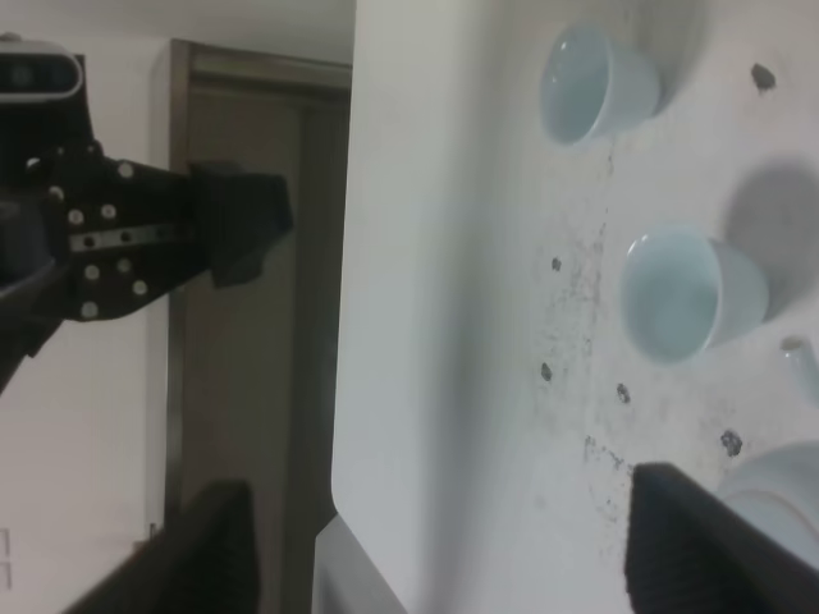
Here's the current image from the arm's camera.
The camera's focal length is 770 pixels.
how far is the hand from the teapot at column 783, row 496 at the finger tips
13.0 centimeters
